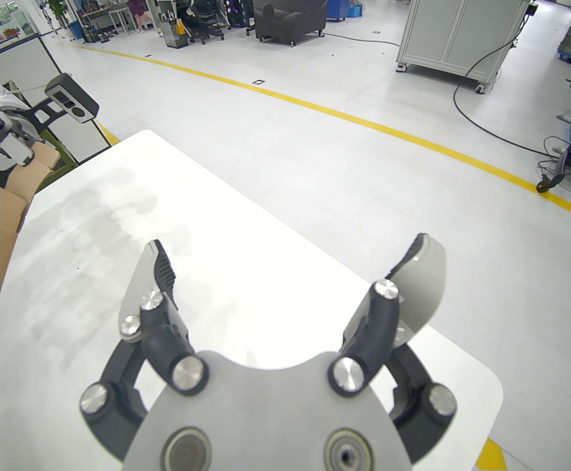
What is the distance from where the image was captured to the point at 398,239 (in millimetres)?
1050

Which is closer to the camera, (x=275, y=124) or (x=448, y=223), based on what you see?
(x=448, y=223)

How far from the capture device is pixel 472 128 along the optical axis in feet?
5.21

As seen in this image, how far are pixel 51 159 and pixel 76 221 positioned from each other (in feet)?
1.03

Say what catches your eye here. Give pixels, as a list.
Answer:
- carton (18,195)

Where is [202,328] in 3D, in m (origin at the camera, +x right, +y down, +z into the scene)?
(-0.118, 0.162, 0.320)

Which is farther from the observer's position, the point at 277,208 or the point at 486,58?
the point at 486,58

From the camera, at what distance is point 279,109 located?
190.4 cm

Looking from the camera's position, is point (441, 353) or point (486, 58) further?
point (486, 58)

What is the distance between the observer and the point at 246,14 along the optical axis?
137.96 inches

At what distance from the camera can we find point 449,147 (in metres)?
1.46

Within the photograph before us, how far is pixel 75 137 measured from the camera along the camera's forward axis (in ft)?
3.51

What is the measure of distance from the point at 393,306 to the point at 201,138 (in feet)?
6.14

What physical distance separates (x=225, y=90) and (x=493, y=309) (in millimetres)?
2694

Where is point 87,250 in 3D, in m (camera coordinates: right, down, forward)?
(-0.393, 0.058, 0.417)

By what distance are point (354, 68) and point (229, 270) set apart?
295.1cm

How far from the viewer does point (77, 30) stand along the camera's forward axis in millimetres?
3012

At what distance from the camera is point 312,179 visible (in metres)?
1.35
